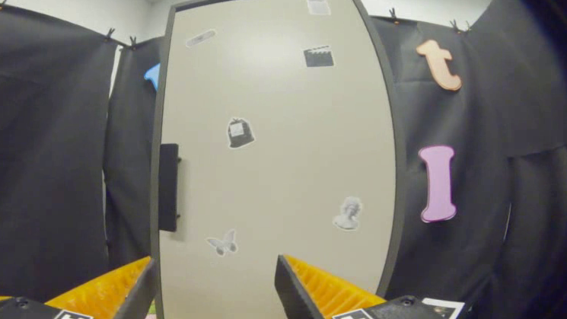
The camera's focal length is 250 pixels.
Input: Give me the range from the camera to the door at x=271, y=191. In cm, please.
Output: ~33.1 cm
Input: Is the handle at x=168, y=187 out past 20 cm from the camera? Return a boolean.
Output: true
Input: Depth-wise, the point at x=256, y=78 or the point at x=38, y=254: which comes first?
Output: the point at x=256, y=78
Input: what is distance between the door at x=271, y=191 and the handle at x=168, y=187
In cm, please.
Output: ~14.7 cm
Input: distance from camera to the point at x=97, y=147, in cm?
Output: ~85.5 cm
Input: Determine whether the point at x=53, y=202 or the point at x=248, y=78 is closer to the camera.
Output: the point at x=248, y=78
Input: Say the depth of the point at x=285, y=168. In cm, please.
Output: ~33.3 cm
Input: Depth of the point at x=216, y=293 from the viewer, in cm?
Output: ~31.8 cm
